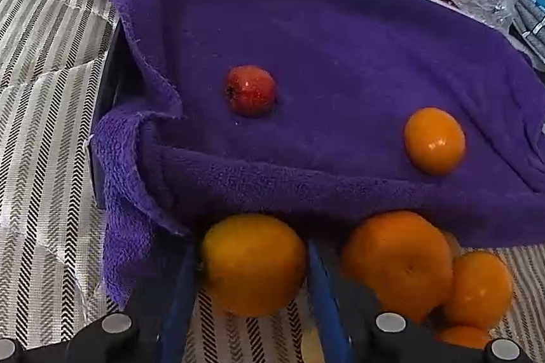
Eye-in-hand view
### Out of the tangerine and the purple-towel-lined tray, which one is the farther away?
The tangerine

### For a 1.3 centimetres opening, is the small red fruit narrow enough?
No

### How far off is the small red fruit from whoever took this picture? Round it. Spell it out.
Seventeen centimetres

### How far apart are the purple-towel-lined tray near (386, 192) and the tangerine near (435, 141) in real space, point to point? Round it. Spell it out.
Six centimetres

